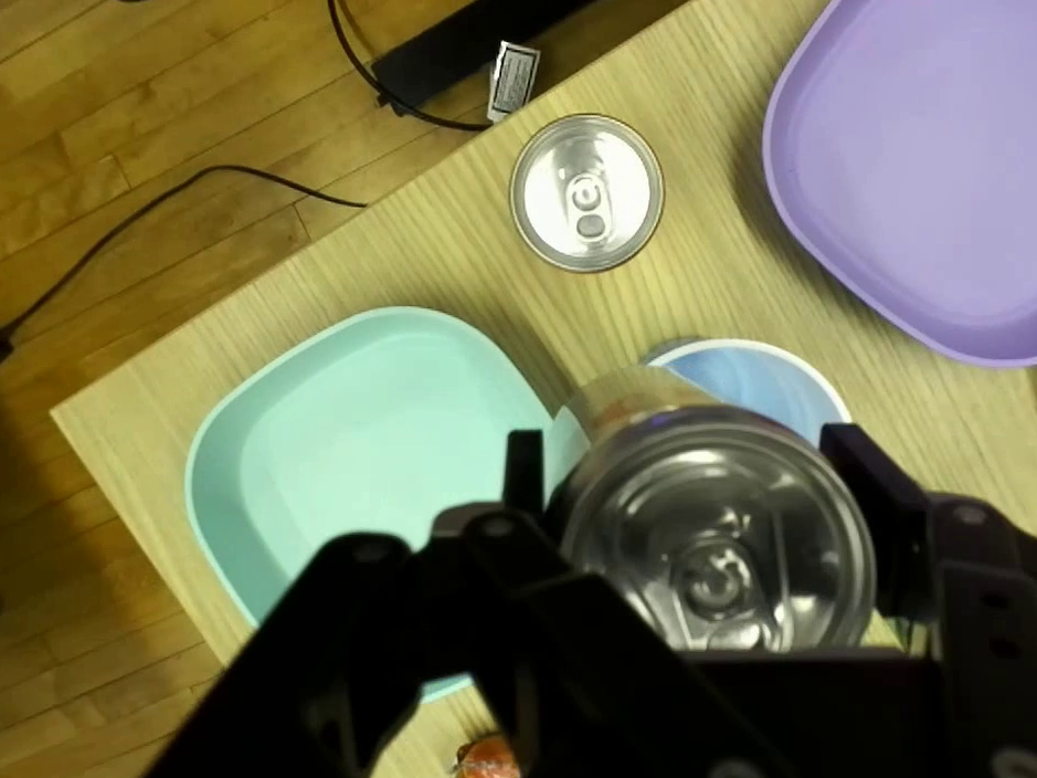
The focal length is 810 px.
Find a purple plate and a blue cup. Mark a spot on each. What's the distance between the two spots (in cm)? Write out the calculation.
Purple plate: pixel (1002, 127), depth ≈ 36.6 cm
Blue cup: pixel (747, 374), depth ≈ 37.8 cm
Gap in the image plane ≈ 15.7 cm
Depth gap = 37.8 - 36.6 = 1.2 cm
Straight-line distance = √(gap in the image plane² + depth gap²) = √(15.7² + 1.2²) = 15.7 cm
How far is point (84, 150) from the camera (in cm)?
113.4
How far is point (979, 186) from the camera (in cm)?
37.1
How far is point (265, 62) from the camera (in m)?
1.088
